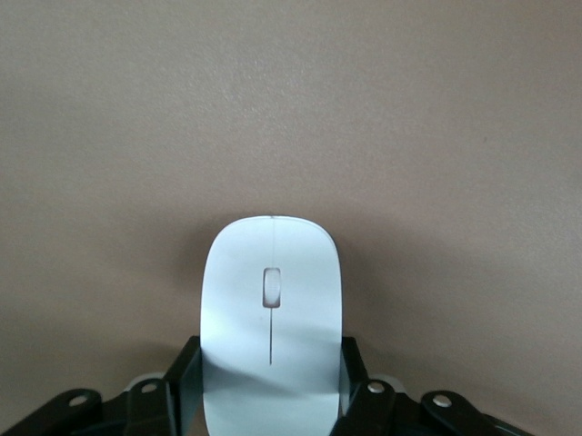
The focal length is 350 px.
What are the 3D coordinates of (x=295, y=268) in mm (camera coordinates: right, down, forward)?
(0, 19, 146)

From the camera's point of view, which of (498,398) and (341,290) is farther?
(498,398)

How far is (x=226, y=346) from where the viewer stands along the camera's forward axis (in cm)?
14.3

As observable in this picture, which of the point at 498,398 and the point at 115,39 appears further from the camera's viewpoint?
the point at 498,398

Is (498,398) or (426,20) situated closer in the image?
(426,20)

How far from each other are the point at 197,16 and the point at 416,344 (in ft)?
0.579

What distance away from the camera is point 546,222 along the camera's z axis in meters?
0.160

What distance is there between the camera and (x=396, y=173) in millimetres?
157

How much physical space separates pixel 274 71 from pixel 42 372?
176 mm

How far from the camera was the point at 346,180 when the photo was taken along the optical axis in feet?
0.514

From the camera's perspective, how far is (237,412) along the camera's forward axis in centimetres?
14.4

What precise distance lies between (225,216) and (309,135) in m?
0.051

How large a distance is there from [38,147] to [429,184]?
0.569 feet

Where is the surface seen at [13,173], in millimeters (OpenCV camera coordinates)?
(-124, -22, 154)

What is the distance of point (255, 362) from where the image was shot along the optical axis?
0.142 meters

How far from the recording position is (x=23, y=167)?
15.4cm

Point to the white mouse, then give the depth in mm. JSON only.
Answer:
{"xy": [270, 318], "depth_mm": 143}

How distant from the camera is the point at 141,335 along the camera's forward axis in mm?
164
